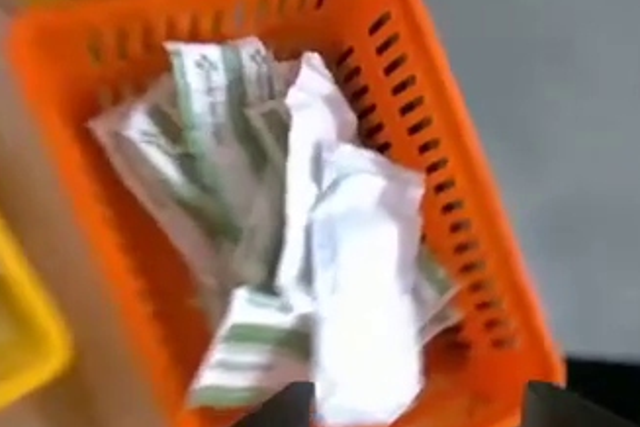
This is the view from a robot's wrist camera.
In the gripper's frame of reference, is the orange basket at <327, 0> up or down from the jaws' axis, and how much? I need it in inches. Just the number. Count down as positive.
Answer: -2.8
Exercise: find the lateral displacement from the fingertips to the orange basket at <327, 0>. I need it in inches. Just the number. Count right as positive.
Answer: -0.9
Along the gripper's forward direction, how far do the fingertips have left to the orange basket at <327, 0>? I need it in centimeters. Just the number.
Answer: 12.3
